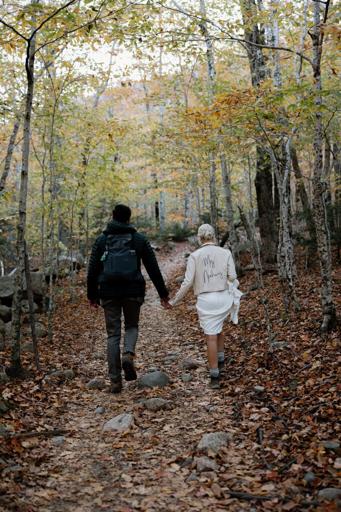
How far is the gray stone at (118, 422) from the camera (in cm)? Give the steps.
Endpoints: (103, 430), (133, 417)
True span ≈ 35.8 cm
Span in the image = √((133 - 103)² + (430 - 417)²) = 33 px
Focal length ≈ 350 px
Depth = focal length × true span / span in the image = 350 × 35.8 / 33 = 379.7 cm
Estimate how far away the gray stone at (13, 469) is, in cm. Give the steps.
Endpoints: (2, 470), (22, 467)
True span ≈ 15.8 cm
Span in the image = √((22 - 2)² + (470 - 467)²) = 20 px
Depth = focal length × true span / span in the image = 350 × 15.8 / 20 = 276.5 cm
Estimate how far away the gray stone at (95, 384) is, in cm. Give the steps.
Endpoints: (85, 384), (103, 384)
True span ≈ 24.8 cm
Span in the image = 103 - 85 = 18 px
Depth = focal length × true span / span in the image = 350 × 24.8 / 18 = 482.2 cm
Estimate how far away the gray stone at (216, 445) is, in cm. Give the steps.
Endpoints: (197, 447), (232, 438)
True span ≈ 33.4 cm
Span in the image = √((232 - 197)² + (447 - 438)²) = 36 px
Depth = focal length × true span / span in the image = 350 × 33.4 / 36 = 324.7 cm
